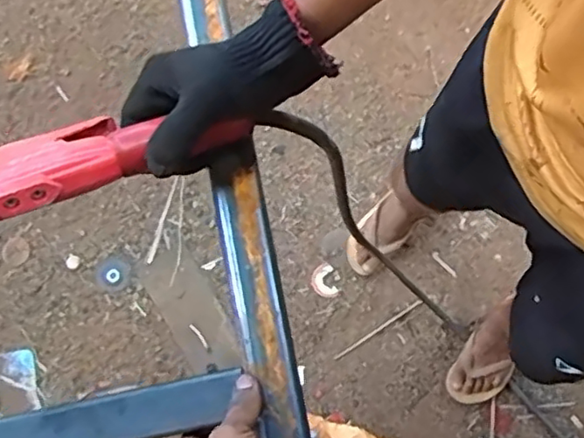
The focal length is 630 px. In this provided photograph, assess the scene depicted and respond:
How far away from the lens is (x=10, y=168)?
427 millimetres

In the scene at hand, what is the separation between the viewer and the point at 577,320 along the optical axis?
0.607m

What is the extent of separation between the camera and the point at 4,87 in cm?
152.1

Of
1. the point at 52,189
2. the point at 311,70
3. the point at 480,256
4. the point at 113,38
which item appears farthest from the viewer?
the point at 113,38

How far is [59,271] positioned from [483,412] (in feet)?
3.133

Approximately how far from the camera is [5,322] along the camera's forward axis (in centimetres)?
138.4

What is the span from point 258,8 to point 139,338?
82.6 cm

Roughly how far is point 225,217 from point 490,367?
2.988 ft

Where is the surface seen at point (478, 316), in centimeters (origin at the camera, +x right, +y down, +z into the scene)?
(39.8, 20.7, 132.0)

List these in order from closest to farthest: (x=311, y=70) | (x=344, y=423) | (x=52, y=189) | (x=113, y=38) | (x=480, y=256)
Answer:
(x=52, y=189) → (x=311, y=70) → (x=344, y=423) → (x=480, y=256) → (x=113, y=38)

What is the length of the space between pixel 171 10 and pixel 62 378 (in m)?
0.905

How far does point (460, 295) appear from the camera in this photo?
134.5 cm

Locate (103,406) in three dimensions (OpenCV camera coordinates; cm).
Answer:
(-14.2, 14.1, 47.5)

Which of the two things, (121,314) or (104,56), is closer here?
(121,314)

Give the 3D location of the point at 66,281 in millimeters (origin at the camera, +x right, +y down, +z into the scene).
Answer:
(-495, 139, 1400)

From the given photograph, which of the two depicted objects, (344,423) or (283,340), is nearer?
(283,340)

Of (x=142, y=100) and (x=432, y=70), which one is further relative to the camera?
(x=432, y=70)

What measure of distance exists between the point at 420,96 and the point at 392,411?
72.0cm

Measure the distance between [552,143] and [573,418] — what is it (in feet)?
3.229

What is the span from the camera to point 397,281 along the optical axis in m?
1.353

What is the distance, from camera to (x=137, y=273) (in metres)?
1.392

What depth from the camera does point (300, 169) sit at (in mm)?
1433

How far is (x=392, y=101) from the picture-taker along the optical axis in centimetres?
148.0
